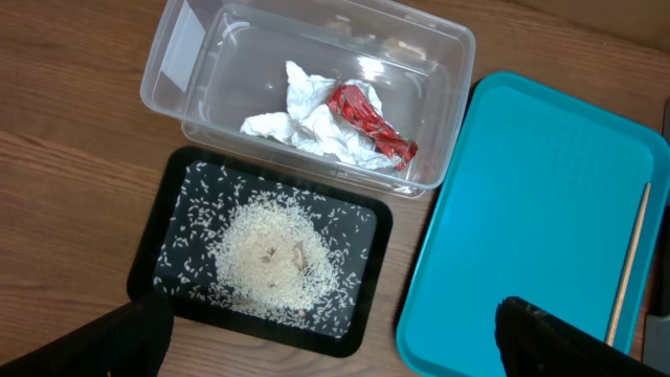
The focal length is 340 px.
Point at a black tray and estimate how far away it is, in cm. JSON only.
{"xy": [308, 339], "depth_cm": 41.6}
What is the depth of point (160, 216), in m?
0.41
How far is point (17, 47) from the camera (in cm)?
42.2
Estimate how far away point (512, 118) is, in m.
0.47
